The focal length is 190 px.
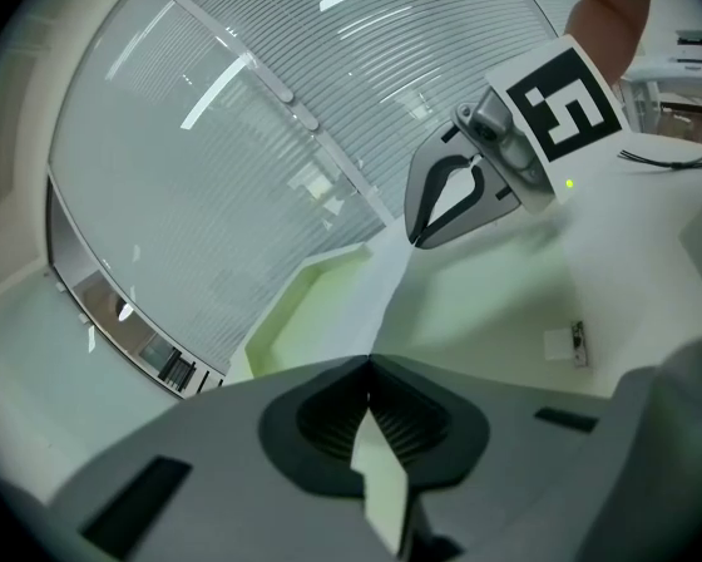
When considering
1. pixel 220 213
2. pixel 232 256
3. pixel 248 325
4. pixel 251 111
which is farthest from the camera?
pixel 248 325

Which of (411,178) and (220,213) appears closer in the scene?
(411,178)

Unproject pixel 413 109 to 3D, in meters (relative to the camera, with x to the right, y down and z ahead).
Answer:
(0.149, -0.424, 0.346)

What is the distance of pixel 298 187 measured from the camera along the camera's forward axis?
442mm

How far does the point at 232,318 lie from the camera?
663 millimetres

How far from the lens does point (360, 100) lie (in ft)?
1.087

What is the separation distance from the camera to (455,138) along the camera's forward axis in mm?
123

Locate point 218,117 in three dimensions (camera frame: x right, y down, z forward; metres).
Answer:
(-0.335, -0.391, 0.314)

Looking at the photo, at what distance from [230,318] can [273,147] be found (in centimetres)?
60.8

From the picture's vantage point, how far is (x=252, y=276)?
57.4 cm

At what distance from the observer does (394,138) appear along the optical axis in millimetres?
386

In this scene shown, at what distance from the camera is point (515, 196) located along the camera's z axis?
0.116 m

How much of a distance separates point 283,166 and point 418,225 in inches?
15.66

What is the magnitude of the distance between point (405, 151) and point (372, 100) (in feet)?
0.490

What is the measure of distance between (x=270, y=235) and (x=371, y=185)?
0.312 m

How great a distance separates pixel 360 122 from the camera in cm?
36.1

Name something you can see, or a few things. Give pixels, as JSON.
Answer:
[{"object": "sheet", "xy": [356, 297]}]

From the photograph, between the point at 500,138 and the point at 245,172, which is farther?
the point at 245,172
